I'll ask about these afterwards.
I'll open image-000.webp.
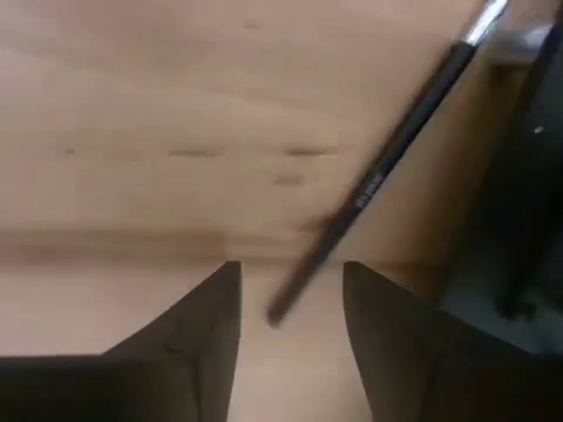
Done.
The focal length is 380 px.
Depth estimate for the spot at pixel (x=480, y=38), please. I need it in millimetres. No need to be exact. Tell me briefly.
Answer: Estimated at 117 mm.
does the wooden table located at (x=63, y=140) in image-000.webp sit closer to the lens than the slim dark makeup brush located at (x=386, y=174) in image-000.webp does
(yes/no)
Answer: Yes.
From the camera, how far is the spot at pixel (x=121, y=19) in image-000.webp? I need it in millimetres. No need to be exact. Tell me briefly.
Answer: 85 mm or so.
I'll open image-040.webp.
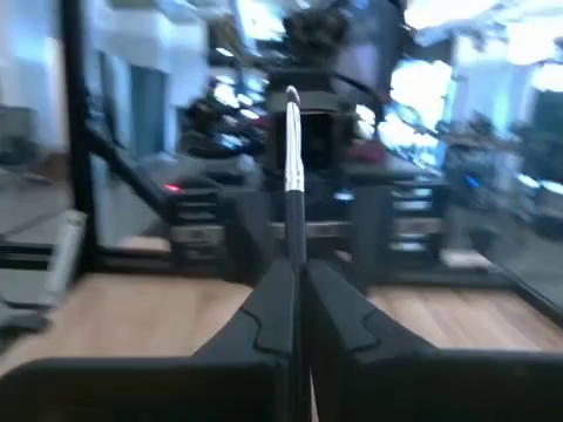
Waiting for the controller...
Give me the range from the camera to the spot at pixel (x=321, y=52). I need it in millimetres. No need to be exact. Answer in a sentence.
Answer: It's 447 mm away.
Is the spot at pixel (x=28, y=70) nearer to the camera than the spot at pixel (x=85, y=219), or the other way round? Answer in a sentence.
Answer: The spot at pixel (x=85, y=219) sits closer.
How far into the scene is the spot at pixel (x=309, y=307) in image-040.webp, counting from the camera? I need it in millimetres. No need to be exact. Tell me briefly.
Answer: 87 mm from the camera.
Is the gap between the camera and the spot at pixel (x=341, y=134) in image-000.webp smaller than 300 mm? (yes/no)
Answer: Yes.
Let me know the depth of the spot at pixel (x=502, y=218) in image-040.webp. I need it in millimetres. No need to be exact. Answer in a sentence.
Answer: I'd estimate 2884 mm.
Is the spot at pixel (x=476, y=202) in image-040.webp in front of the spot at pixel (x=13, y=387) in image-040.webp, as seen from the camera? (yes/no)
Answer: No.
